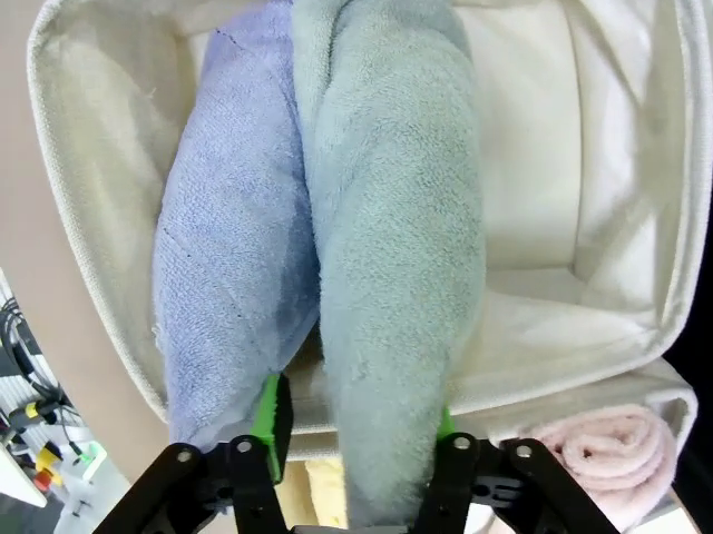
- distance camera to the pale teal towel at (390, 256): 4.8 in
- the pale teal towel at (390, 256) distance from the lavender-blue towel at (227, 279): 2.7 in
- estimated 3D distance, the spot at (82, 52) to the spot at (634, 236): 11.8 in
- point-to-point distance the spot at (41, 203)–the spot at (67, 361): 6.9 in
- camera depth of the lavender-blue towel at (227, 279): 6.0 in
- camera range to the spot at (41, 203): 10.9 in
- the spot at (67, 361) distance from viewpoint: 13.8 in
